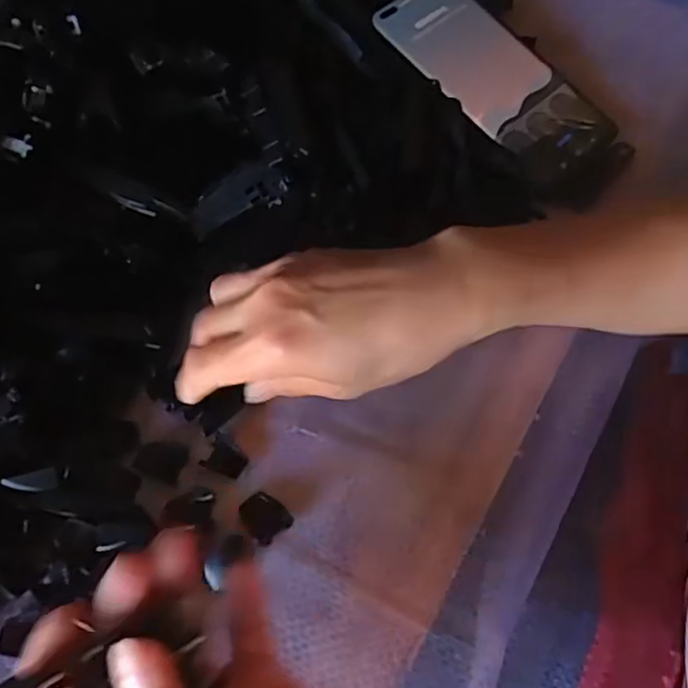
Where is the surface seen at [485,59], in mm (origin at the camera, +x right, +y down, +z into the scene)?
(92, -184, 406)

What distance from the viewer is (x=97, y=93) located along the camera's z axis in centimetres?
29.6

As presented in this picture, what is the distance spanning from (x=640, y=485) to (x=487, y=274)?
0.241 meters

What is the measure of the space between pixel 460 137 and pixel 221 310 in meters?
0.179

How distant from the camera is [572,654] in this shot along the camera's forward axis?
33.1 centimetres

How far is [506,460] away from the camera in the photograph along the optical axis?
1.016ft

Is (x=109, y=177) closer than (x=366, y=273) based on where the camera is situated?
No

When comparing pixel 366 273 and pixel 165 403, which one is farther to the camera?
pixel 165 403

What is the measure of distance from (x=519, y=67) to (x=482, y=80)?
0.032 m

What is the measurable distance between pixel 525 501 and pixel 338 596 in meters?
0.100

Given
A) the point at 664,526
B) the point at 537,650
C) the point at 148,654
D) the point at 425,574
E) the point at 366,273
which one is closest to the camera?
the point at 148,654

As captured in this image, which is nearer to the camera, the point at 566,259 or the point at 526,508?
the point at 566,259

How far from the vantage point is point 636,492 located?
0.409 meters

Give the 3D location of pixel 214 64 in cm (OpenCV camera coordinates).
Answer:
(-6.1, -13.4, 30.9)

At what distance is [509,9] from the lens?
1.481ft

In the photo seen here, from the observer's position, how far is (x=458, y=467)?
0.310 meters

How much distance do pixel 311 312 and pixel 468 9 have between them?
0.283m

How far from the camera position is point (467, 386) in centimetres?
32.5

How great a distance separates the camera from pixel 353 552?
29.5 centimetres

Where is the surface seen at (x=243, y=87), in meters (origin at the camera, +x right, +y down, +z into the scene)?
(-0.053, -0.137, 0.345)

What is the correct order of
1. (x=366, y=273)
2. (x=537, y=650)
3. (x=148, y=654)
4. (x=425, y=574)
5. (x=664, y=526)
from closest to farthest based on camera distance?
1. (x=148, y=654)
2. (x=366, y=273)
3. (x=425, y=574)
4. (x=537, y=650)
5. (x=664, y=526)

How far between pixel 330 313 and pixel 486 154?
17.4cm

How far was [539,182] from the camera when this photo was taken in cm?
37.6
